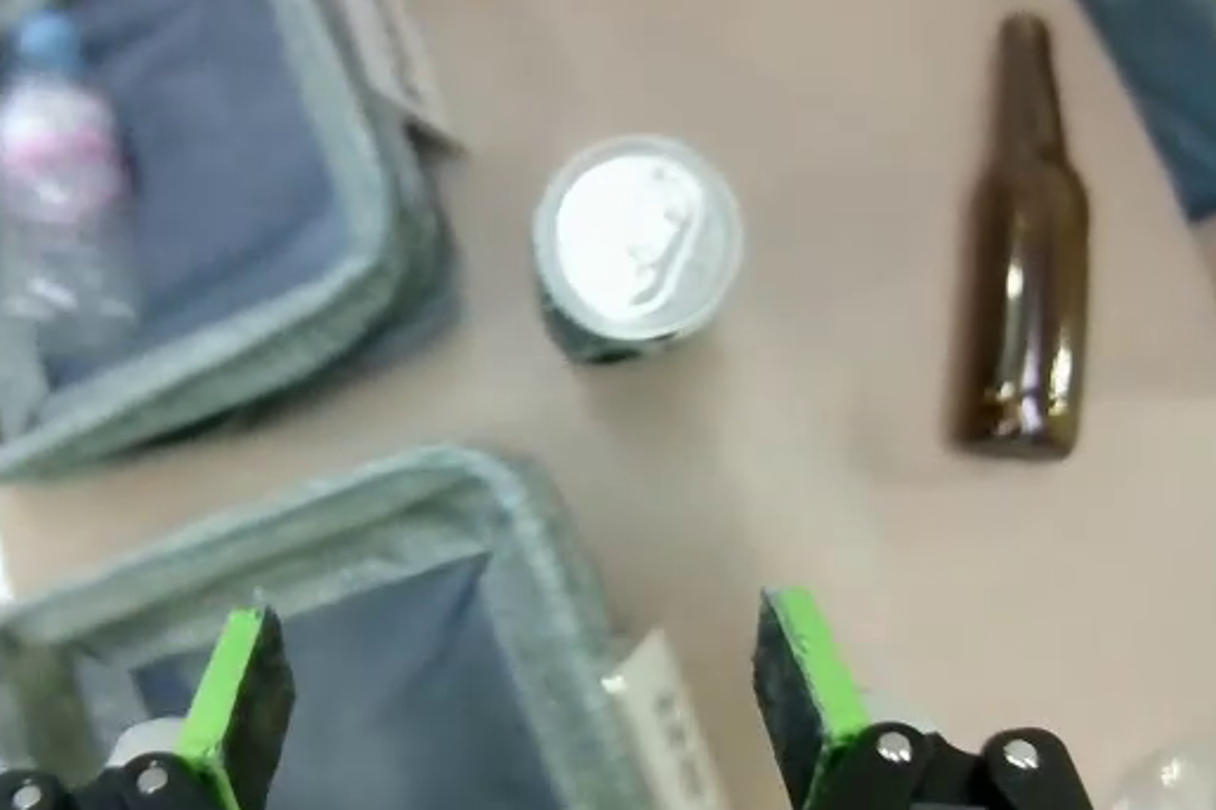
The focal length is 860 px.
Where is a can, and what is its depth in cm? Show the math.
Position in the image: (638, 218)
Endpoints: (537, 261), (743, 231)
Apparent size = √((743 - 537)² + (261 - 231)²) = 208 px
Actual size ≈ 5.6 cm
Distance = focal length · actual size / apparent size = 860 · 5.6 / 208 = 23.2 cm
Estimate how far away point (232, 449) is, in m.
0.357
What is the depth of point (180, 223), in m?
0.371
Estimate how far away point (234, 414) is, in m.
0.362
